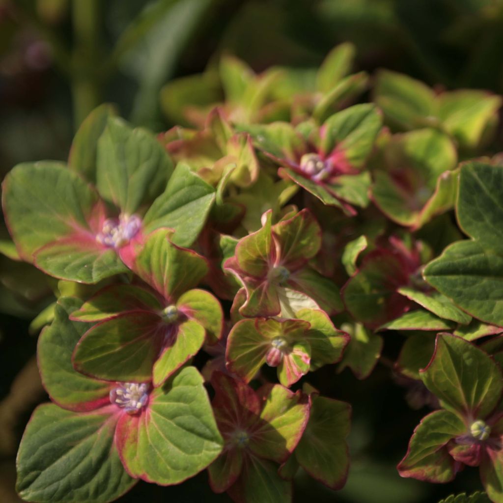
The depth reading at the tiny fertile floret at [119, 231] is 7.3 inches.
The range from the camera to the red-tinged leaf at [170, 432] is 6.5 inches.
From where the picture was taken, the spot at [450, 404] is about 6.7 inches away.
